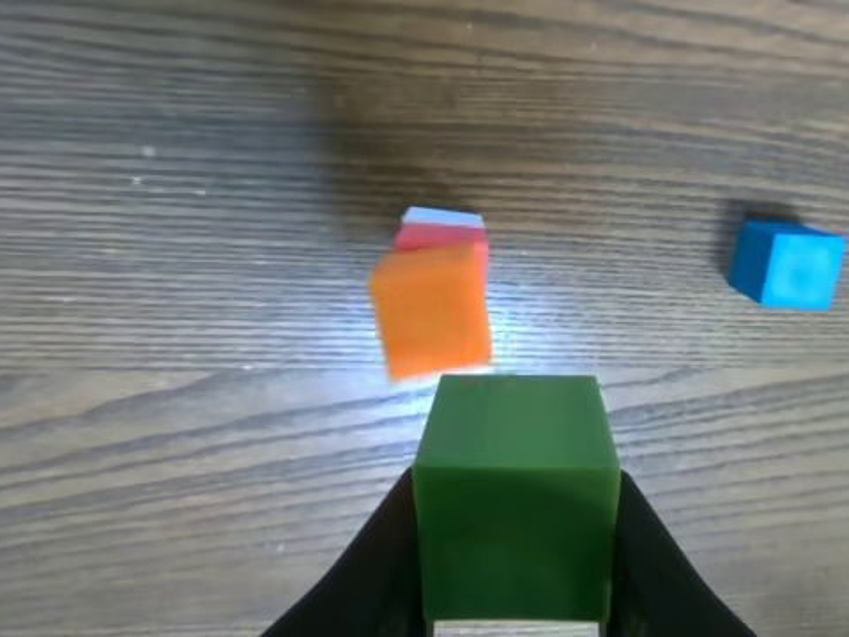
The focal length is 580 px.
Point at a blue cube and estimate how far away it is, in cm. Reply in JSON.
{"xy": [789, 255], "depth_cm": 19.5}
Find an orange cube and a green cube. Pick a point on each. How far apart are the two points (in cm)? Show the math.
Orange cube: pixel (428, 282), depth ≈ 13.7 cm
Green cube: pixel (519, 460), depth ≈ 7.5 cm
Difference across the image ≈ 3.5 cm
Depth difference = 13.7 - 7.5 = 6.2 cm
Total distance = √(difference across the image² + depth difference²) = √(3.5² + 6.2²) = 7.1 cm
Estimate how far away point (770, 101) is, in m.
0.204
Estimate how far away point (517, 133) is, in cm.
20.1
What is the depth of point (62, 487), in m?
0.228
